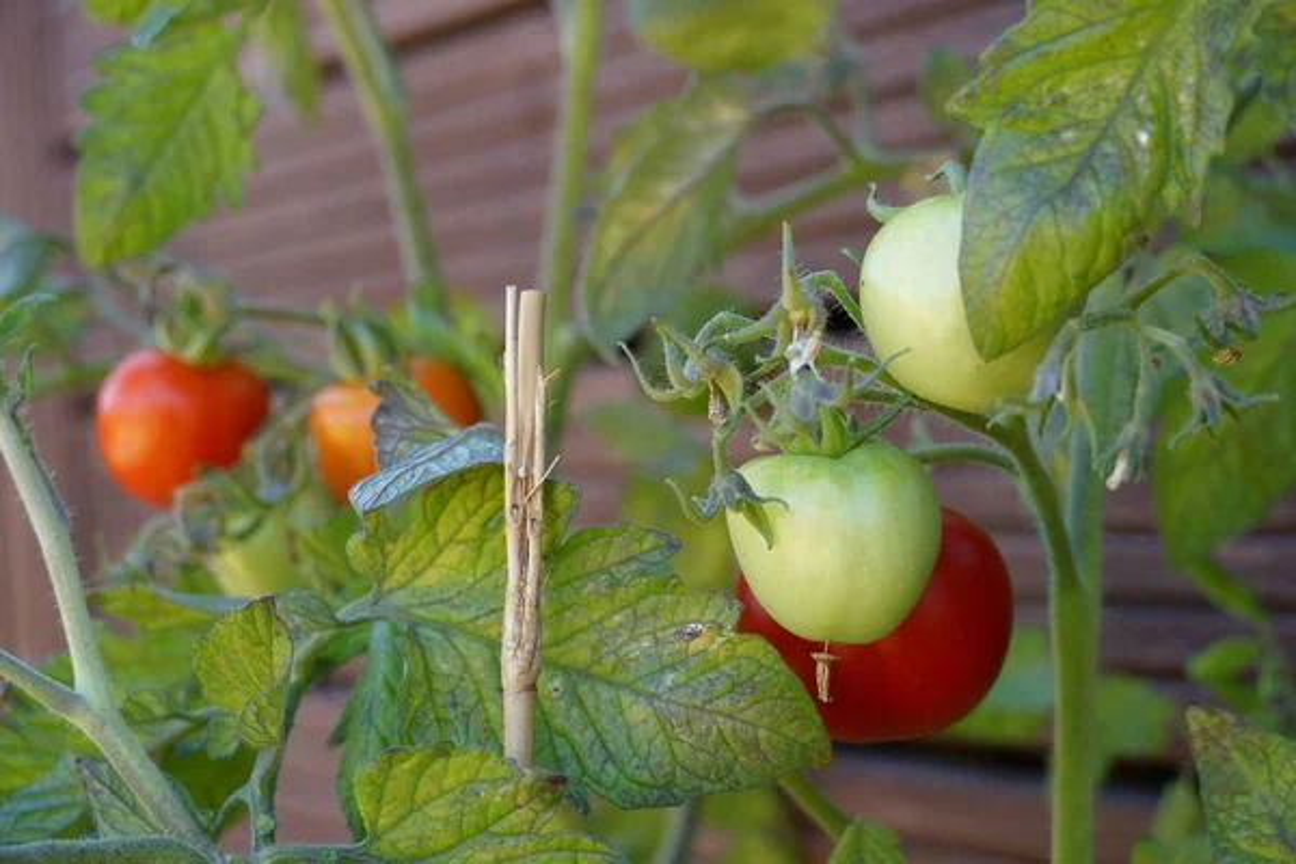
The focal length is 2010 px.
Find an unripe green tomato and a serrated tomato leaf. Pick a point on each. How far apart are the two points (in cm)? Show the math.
Unripe green tomato: pixel (841, 541), depth ≈ 40.4 cm
Serrated tomato leaf: pixel (597, 653), depth ≈ 44.6 cm
Gap across the image ≈ 5.7 cm
Depth gap = 44.6 − 40.4 = 4.2 cm
Distance = √(gap across the image² + depth gap²) = √(5.7² + 4.2²) = 7.1 cm
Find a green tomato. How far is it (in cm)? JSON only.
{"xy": [934, 312], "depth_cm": 39.3}
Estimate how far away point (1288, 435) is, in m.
0.672
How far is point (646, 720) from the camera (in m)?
0.439
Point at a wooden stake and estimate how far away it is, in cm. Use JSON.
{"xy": [521, 523], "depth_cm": 41.7}
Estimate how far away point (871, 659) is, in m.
0.491
